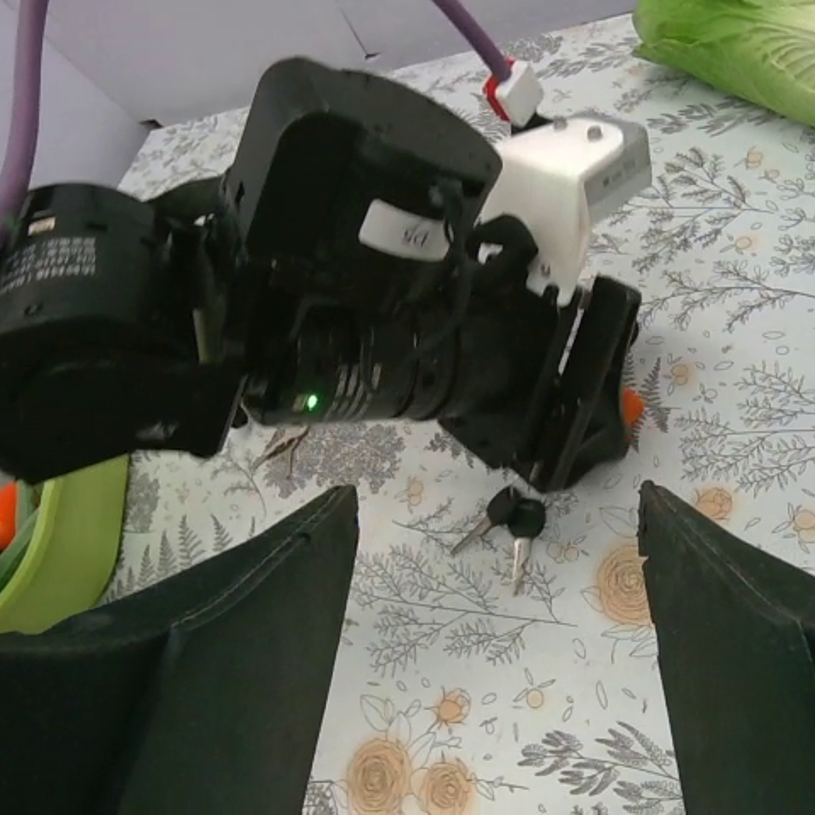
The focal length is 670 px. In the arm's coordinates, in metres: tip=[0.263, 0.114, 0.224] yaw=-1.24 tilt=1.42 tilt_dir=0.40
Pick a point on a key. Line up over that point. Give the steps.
Key: at (500, 508)
Spot straight below the gripper: (685, 660)
Error right in the picture ≈ -0.089 m
Error up in the picture ≈ 0.086 m
Picture right, in the arm's axes = (cos(yaw), sin(yaw)) = (cos(-1.24), sin(-1.24)) = (0.325, -0.946)
Picture up, in the arm's axes = (-sin(yaw), cos(yaw)) = (0.946, 0.325)
Move = error right × picture right + error up × picture up = -0.089 × (0.325, -0.946) + 0.086 × (0.946, 0.325) = (0.052, 0.112) m
New position = tip + move = (0.263, 0.114) + (0.052, 0.112) = (0.315, 0.226) m
Length of the move = √(0.052² + 0.112²) = 0.123 m
Lined up already (within 0.02 m)? 0.123 ≥ 0.02, so no
